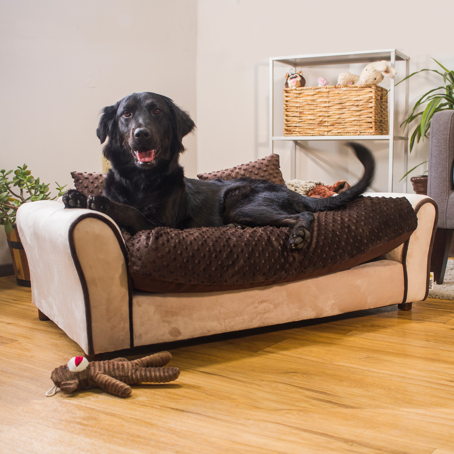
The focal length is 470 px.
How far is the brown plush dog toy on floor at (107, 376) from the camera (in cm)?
129.8
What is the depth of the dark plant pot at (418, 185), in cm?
335.4
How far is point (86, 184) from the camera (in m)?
2.021
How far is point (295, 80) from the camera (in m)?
3.533
